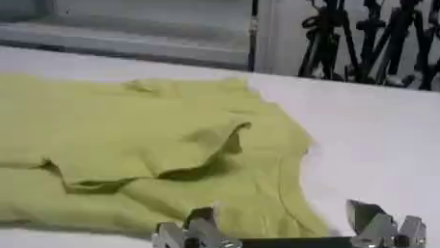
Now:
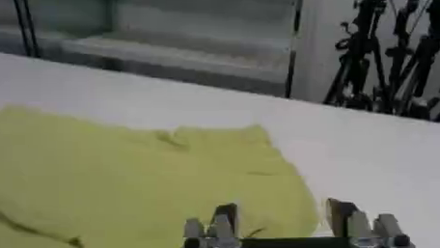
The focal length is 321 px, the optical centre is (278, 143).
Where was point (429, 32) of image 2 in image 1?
[401, 3]
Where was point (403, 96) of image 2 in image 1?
[377, 74]
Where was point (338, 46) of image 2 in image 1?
[304, 25]
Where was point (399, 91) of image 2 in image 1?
[373, 69]
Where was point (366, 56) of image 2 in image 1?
[335, 30]
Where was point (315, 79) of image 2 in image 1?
[282, 64]
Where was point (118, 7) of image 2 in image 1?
out of view
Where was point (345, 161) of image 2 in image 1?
[320, 137]
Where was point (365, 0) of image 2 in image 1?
out of view
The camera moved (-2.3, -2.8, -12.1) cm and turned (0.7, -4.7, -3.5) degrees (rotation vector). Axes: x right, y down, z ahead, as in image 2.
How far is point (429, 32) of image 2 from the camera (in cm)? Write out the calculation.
Match in image 1: (401, 3)
Lens distortion: small
Corrected for the turn = (401, 3) rotated by (-0.7, 4.7, 3.5) degrees = (440, 11)
Disparity in y = 11 − 32 = -21 px
Pixels from centre = 11 − 143 = -132 px
Depth = (focal length × move down − pixels from centre × move ahead) / disparity = (321 × (-2.8) − (-132) × (-12.1)) / (-21) = (-898.8 − 1597.2) / (-21) = -2496 / (-21) = 118.9 cm
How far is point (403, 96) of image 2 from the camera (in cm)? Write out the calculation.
Match in image 1: (377, 74)
Lens distortion: small
Corrected for the turn = (377, 74) rotated by (-0.7, 4.7, 3.5) degrees = (410, 83)
Disparity in y = 83 − 96 = -13 px
Pixels from centre = 83 − 143 = -60 px
Depth = (focal length × move down − pixels from centre × move ahead) / disparity = (321 × (-2.8) − (-60) × (-12.1)) / (-13) = (-898.8 − 726) / (-13) = -1624.8 / (-13) = 125.0 cm
